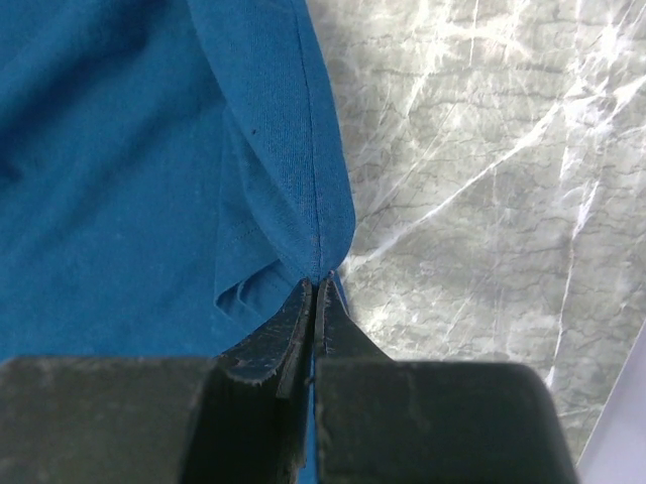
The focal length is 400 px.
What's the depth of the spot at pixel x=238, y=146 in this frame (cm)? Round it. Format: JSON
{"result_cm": 19}
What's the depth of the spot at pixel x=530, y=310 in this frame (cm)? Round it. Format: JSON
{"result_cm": 23}
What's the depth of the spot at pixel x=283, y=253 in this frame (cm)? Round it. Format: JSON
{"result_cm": 18}
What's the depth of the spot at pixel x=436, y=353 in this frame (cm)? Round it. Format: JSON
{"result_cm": 23}
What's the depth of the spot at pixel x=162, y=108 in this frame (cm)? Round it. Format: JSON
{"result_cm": 19}
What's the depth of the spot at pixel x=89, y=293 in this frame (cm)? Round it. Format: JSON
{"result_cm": 22}
